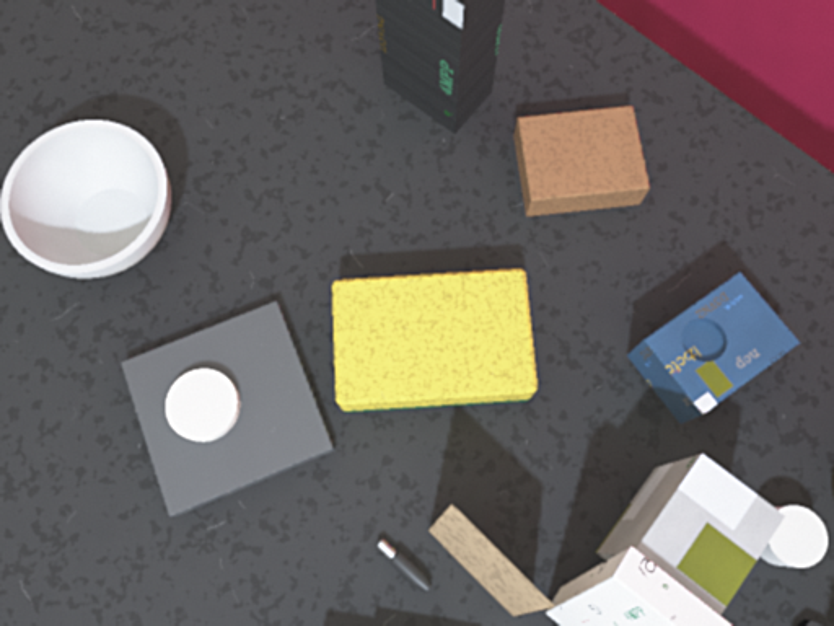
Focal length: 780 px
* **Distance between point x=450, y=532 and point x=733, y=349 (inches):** 6.8
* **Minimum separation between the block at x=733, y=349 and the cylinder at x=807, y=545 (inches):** 2.4
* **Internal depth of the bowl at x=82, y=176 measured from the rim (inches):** 1.5
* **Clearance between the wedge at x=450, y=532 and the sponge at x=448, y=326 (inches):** 2.2
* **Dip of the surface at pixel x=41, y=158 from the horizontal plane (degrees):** 80
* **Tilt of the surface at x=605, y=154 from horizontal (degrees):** 0
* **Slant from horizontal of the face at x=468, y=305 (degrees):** 0
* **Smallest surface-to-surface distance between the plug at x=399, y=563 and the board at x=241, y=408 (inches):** 2.1
